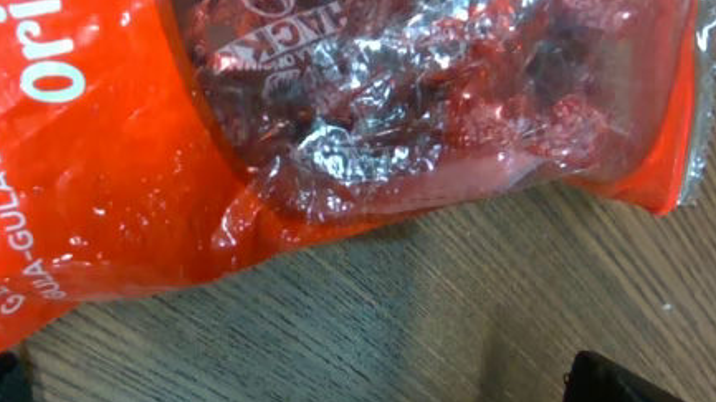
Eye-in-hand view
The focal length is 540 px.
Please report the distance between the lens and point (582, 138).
Approximately 8.5 cm.
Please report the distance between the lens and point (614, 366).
Approximately 9.0 cm.
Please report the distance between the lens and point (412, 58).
Approximately 7.0 cm.
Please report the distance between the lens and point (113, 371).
Approximately 10.2 cm.
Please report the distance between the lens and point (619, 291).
Approximately 15.5 cm.
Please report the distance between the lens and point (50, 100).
Approximately 5.7 cm.
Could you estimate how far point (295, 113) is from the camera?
Approximately 6.9 cm.
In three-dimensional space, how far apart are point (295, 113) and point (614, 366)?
Approximately 6.5 cm.
